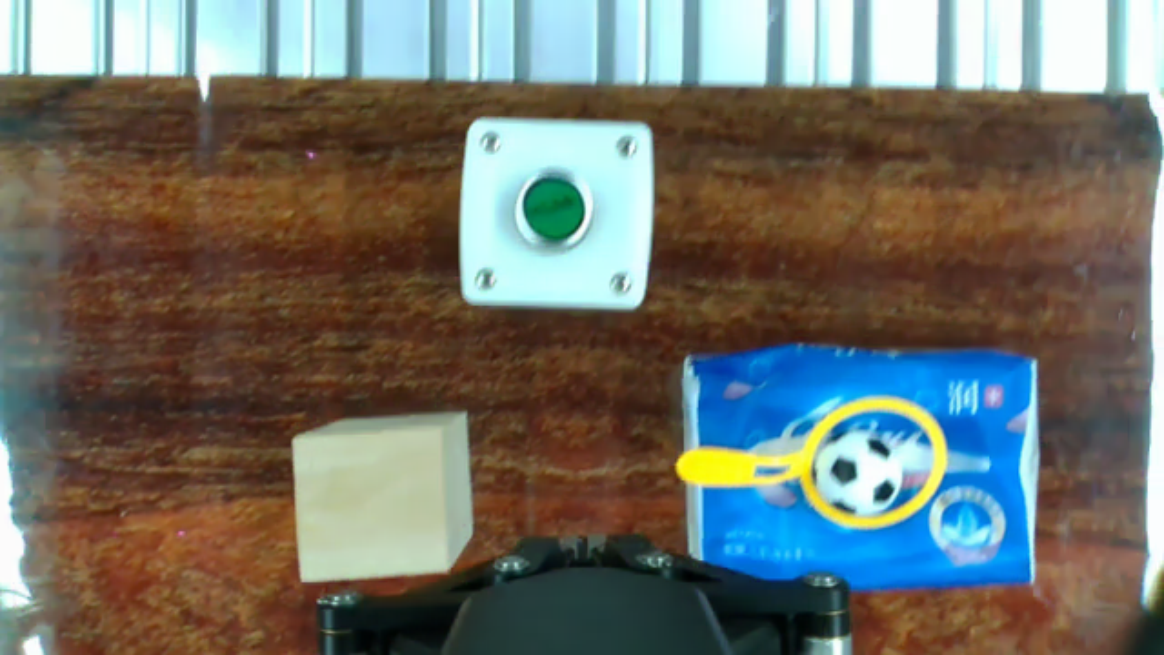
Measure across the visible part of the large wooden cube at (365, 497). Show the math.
True size ≈ 7.2 cm
Edges: (296, 502), (470, 491)
Size in pixels = √((470 - 296)² + (502 - 491)²) = 174 px
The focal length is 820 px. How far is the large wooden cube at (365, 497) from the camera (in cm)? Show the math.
Distance = focal length × true size / size in pixels = 820 × 7.2 / 174 = 33.9 cm
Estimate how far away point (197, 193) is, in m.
0.39
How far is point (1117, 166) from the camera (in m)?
0.38
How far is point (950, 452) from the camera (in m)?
0.31
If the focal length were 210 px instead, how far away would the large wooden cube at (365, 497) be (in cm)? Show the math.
Distance = focal length × true size / size in pixels = 210 × 7.2 / 174 = 8.7 cm
